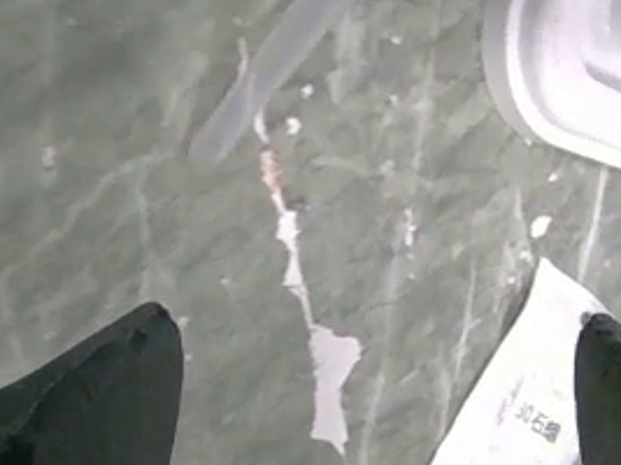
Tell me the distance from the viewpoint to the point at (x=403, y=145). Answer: I'd estimate 26.0 cm.
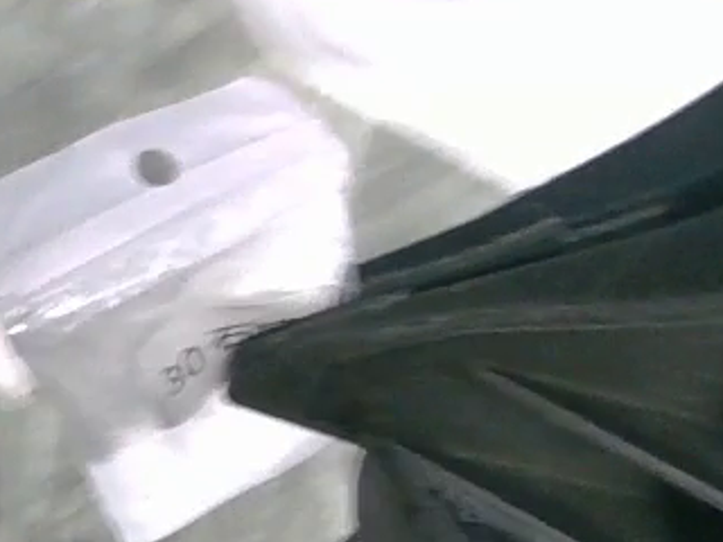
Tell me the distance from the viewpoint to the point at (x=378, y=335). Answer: I'd estimate 13.9 cm.
